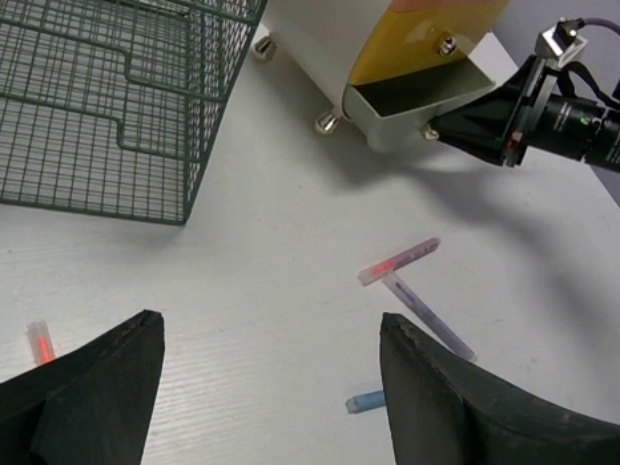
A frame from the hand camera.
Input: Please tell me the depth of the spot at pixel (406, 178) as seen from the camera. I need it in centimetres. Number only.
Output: 62.4
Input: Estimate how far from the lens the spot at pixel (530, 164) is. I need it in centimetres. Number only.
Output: 74.9
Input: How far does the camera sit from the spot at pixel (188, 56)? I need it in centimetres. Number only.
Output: 58.7
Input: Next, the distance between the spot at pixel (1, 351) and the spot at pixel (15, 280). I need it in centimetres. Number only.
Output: 5.6
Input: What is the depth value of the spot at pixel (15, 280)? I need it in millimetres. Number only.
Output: 377
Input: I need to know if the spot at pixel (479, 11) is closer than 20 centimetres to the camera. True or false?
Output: False
